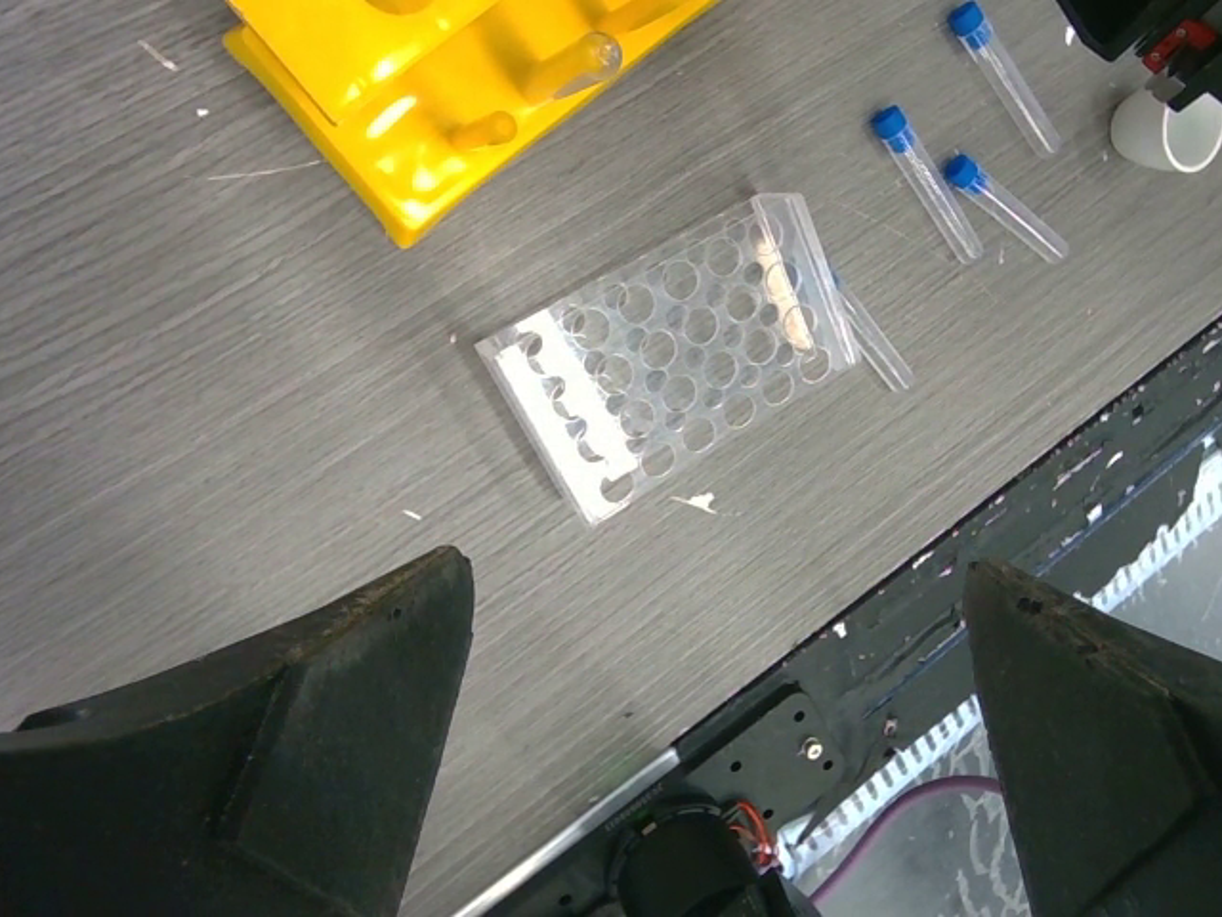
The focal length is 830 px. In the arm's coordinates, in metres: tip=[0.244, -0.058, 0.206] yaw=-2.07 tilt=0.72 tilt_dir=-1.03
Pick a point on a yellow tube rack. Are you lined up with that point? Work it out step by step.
Yellow tube rack: at (367, 94)
Where the gripper would land, going straight down: (526, 399)
Offset right in the image ≈ -0.047 m
Offset up in the image ≈ 0.091 m
Image right, in the arm's axes = (cos(yaw), sin(yaw)) = (cos(-2.07), sin(-2.07)) = (-0.479, -0.878)
Image up, in the arm's axes = (-sin(yaw), cos(yaw)) = (0.878, -0.479)
Move = offset right * image right + offset up * image up = -0.047 * (-0.479, -0.878) + 0.091 * (0.878, -0.479) = (0.102, -0.002) m
New position = tip + move = (0.244, -0.058) + (0.102, -0.002) = (0.346, -0.060) m
Distance to move = sqrt(0.102^2 + (-0.002)^2) = 0.102 m
Lined up (within 0.02 m)? 0.102 >= 0.02, so no
